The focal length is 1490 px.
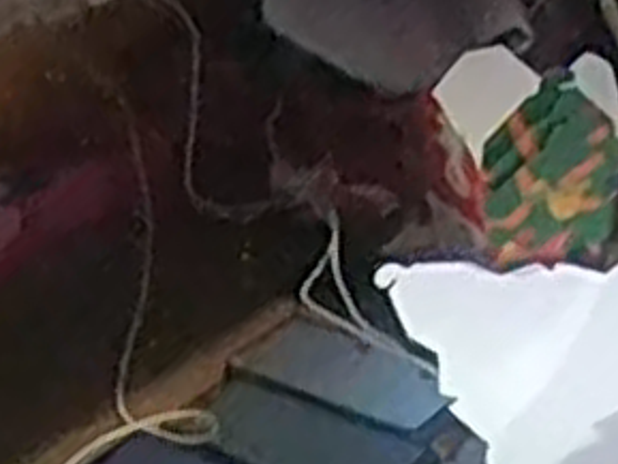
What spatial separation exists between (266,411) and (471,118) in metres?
0.303

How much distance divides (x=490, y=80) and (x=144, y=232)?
0.265 metres

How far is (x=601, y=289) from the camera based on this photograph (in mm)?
977

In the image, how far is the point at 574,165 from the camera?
0.939m

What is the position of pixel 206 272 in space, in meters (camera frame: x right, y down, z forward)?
(-0.068, 0.027, 0.988)

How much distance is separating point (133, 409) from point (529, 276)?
27.1 cm

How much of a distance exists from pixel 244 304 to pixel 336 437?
159 millimetres

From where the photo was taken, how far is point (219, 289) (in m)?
0.984

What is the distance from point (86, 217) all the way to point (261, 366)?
17.5 centimetres

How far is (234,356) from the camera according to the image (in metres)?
0.953

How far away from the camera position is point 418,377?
884 millimetres

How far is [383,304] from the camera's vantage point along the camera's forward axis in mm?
943

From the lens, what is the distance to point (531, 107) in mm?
915

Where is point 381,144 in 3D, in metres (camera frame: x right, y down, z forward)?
(0.051, -0.061, 1.050)

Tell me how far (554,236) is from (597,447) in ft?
0.566

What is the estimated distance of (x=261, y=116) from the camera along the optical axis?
1.065m

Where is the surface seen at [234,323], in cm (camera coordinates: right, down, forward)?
(-4.9, 6.0, 97.8)

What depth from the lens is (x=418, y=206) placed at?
40.98 inches
